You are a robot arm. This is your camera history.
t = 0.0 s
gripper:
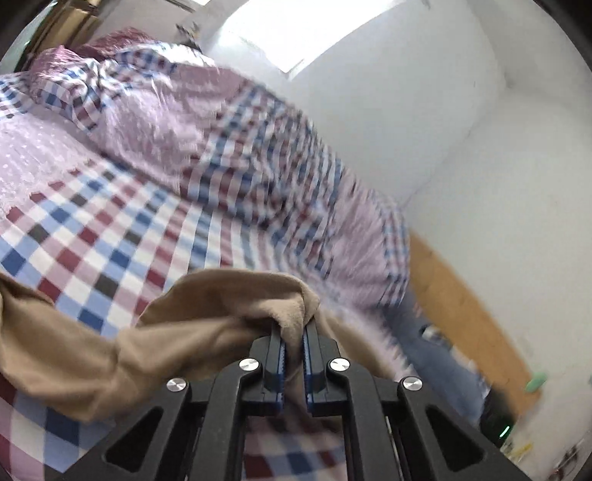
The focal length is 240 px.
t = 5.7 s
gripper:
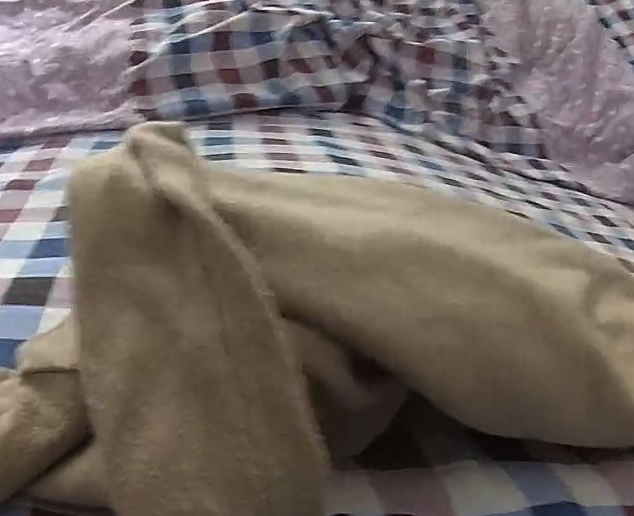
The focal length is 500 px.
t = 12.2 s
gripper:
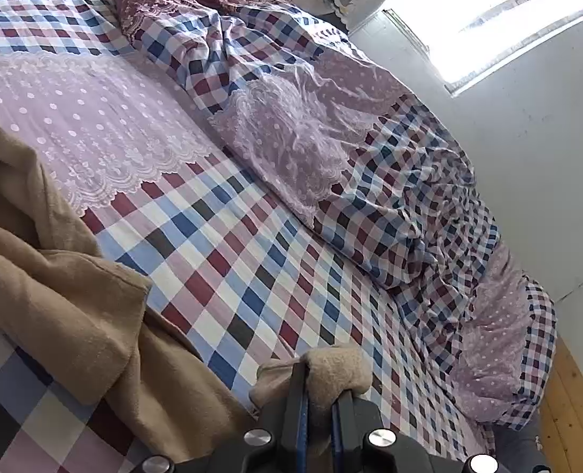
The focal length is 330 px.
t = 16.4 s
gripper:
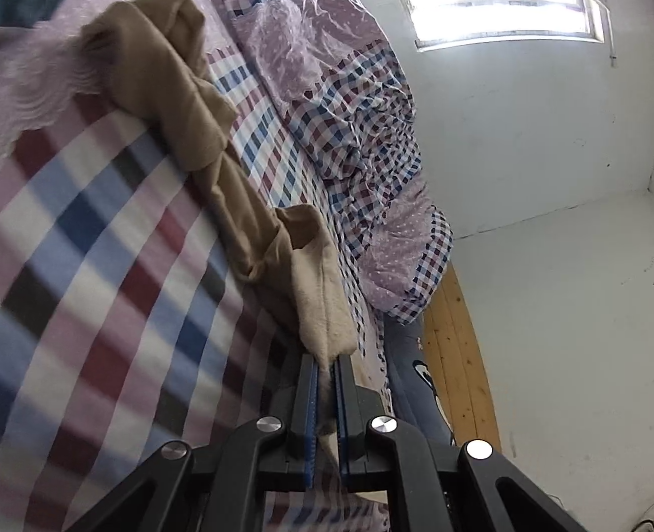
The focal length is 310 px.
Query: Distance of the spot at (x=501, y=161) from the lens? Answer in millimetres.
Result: 1412 mm
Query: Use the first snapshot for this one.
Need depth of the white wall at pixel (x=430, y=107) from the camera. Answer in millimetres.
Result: 1211 mm
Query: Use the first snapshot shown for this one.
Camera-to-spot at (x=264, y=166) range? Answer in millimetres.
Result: 641 mm
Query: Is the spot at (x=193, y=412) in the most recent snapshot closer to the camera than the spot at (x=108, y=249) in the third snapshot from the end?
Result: no
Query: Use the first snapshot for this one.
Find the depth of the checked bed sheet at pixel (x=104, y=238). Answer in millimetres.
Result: 209 mm
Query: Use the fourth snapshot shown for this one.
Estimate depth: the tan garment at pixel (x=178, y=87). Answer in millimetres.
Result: 146 mm
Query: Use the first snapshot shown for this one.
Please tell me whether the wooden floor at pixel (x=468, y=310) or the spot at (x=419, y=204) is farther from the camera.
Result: the spot at (x=419, y=204)
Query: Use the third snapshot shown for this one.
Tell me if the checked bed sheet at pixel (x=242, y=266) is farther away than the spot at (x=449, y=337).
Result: no
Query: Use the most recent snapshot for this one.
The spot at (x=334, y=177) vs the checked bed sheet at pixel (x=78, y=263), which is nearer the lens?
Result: the checked bed sheet at pixel (x=78, y=263)
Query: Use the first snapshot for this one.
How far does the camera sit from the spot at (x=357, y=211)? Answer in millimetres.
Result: 913 mm
